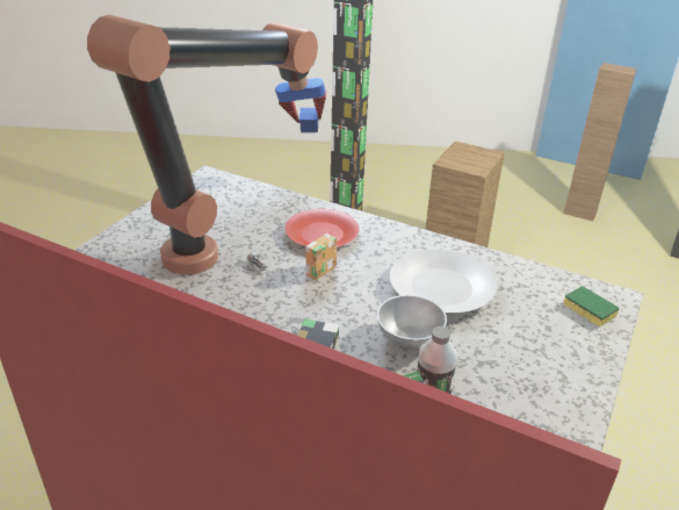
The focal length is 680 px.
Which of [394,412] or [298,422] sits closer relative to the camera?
[394,412]

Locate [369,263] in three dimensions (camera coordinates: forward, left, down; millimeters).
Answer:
(1556, -69, 19)

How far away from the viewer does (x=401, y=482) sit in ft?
3.38

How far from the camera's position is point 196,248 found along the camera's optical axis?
1.50 meters

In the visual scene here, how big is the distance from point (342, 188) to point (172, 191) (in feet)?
5.15

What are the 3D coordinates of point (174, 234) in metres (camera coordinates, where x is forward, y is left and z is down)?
(1.472, 0.356, -0.045)

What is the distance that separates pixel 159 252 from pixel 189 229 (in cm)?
17.7

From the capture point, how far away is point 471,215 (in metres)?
2.93

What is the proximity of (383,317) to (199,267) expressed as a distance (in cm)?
43.1

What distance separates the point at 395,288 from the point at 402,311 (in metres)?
0.07

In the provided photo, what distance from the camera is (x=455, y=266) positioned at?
1.54 m

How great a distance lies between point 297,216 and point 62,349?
2.061ft

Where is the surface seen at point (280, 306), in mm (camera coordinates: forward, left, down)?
(1419, 123, 106)

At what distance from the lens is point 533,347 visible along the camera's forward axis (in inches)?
52.47

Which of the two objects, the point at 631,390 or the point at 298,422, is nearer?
the point at 298,422

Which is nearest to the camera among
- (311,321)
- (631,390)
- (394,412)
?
(394,412)

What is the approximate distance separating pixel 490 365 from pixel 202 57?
2.647 feet

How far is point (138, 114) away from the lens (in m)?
1.26

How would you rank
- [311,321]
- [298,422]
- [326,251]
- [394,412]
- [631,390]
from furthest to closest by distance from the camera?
[631,390]
[326,251]
[311,321]
[298,422]
[394,412]

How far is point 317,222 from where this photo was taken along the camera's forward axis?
5.535ft

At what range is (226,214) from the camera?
1716mm

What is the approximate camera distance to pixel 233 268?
152.3 cm
